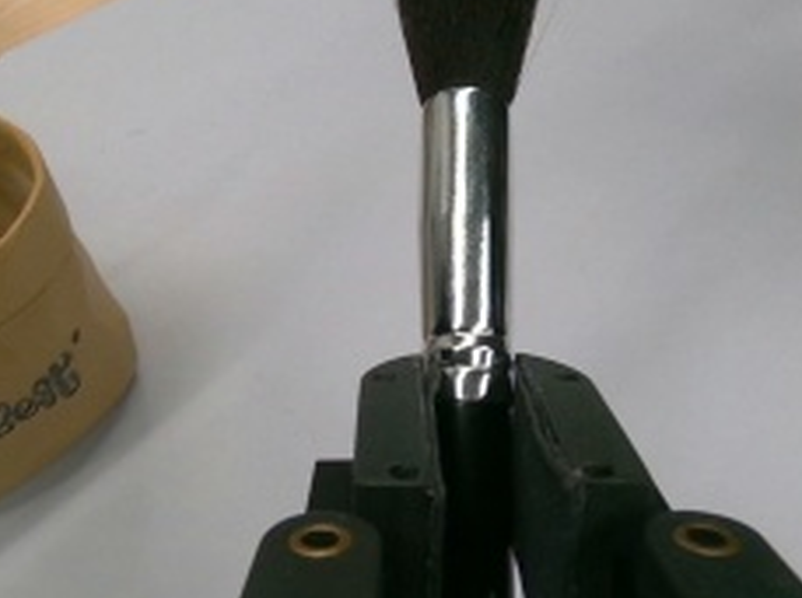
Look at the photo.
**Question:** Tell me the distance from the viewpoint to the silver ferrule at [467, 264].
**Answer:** 8.9 centimeters

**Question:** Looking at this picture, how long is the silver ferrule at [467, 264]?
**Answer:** 3.8 centimeters

